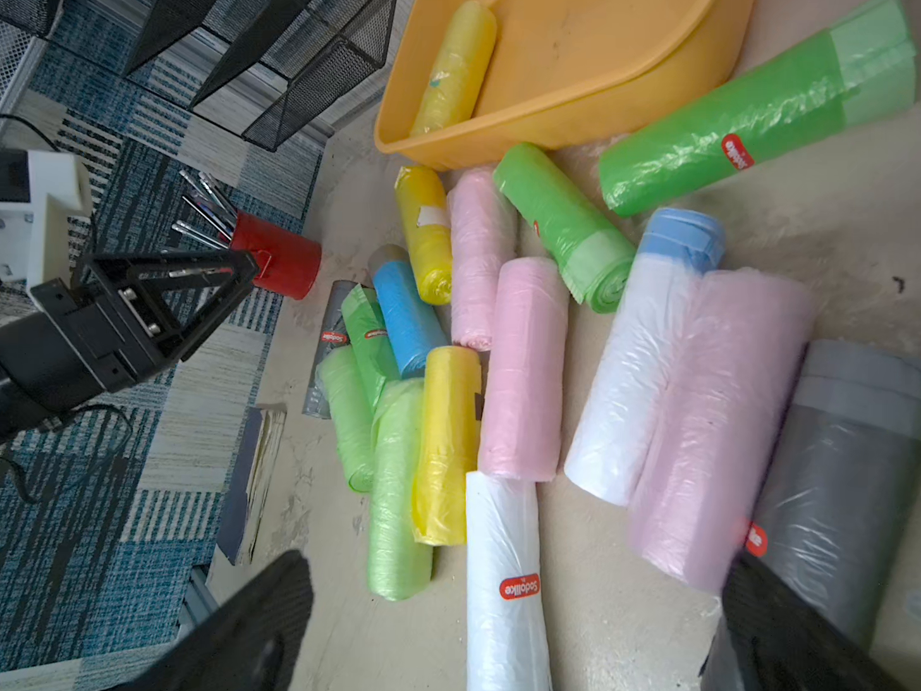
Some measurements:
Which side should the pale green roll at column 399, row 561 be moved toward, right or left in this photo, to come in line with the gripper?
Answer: right
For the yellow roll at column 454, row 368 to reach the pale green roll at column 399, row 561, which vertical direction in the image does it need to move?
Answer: down
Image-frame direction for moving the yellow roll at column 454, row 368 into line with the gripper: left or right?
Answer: right
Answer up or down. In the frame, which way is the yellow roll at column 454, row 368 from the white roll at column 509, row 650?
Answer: up
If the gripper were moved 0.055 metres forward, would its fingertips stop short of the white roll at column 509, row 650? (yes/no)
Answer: yes
